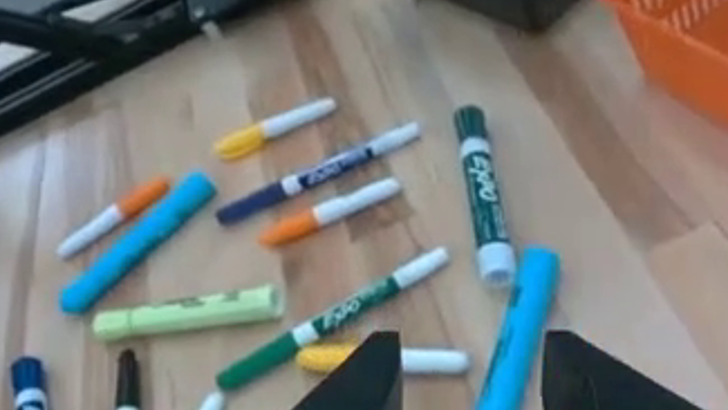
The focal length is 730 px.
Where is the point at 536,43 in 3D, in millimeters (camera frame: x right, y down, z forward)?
(109, -101, 455)

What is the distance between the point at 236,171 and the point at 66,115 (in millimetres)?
219

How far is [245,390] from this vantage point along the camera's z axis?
37.7 cm

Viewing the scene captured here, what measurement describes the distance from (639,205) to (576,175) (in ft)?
0.13

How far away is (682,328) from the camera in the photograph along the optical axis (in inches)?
12.06

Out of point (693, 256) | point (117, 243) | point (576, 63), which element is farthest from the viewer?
point (117, 243)

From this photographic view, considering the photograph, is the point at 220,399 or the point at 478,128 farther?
the point at 478,128

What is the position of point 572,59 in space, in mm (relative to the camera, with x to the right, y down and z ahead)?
(126, -87, 434)

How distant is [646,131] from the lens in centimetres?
38.0

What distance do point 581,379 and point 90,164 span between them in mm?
535

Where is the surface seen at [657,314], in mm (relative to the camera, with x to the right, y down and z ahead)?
(131, 49, 315)

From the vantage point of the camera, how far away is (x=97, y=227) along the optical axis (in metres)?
0.49

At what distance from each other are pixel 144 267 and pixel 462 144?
21.6cm

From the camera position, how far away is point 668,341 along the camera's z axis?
0.30 m

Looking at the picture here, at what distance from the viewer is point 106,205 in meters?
0.52

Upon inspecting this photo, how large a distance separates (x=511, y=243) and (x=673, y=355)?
99 millimetres

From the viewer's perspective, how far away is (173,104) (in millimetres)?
571

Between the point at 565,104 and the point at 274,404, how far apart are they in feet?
0.76

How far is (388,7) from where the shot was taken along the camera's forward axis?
1.771 ft

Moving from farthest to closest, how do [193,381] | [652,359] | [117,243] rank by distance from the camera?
[117,243] > [193,381] > [652,359]

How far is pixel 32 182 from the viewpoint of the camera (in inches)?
22.83
